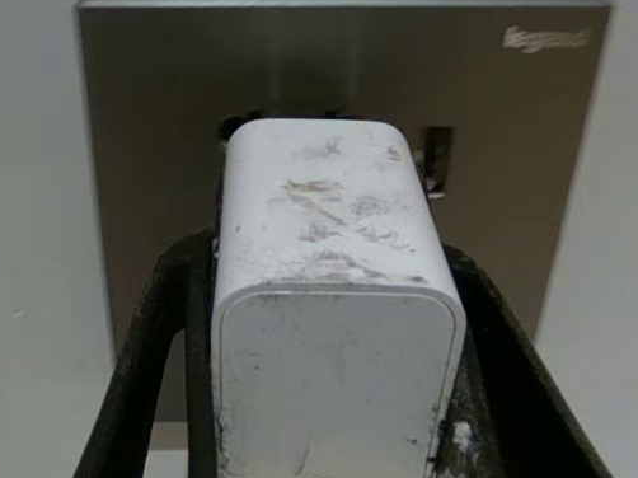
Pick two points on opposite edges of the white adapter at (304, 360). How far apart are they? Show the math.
True size ≈ 3.0 cm
Edges: (211, 358), (459, 364)
Size in pixels = √((459 - 211)² + (364 - 358)²) = 248 px
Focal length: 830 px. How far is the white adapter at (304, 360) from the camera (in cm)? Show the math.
Distance = focal length × true size / size in pixels = 830 × 3.0 / 248 = 10.0 cm
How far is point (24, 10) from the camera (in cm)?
13.7
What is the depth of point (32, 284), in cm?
16.6
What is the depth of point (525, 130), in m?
0.139
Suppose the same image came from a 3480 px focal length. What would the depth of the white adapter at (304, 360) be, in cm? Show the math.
Distance = focal length × true size / size in pixels = 3480 × 3.0 / 248 = 42.1 cm
